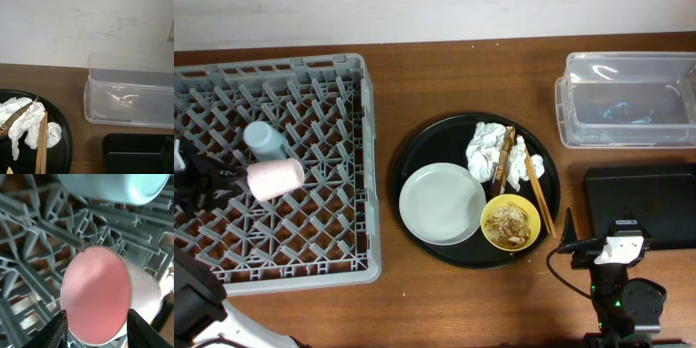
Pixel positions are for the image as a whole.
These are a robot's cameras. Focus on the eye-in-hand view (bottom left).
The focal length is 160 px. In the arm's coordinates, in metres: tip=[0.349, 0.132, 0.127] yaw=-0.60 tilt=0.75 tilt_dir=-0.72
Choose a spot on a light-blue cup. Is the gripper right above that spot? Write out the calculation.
Light-blue cup: at (112, 185)
Spot straight below the gripper: (19, 246)
Error right in the picture ≈ 0.051 m
Error up in the picture ≈ 0.067 m
Picture right, in the arm's axes = (cos(yaw), sin(yaw)) = (cos(-0.60), sin(-0.60)) = (0.825, -0.565)
Picture up, in the arm's axes = (-sin(yaw), cos(yaw)) = (0.565, 0.825)
Move = error right × picture right + error up × picture up = 0.051 × (0.825, -0.565) + 0.067 × (0.565, 0.825) = (0.080, 0.026) m
Goal = tip + move = (0.349, 0.132) + (0.080, 0.026) = (0.429, 0.158) m
Length of the move = √(0.080² + 0.026²) = 0.084 m
Lined up (within 0.02 m)? 0.084 ≥ 0.02, so no
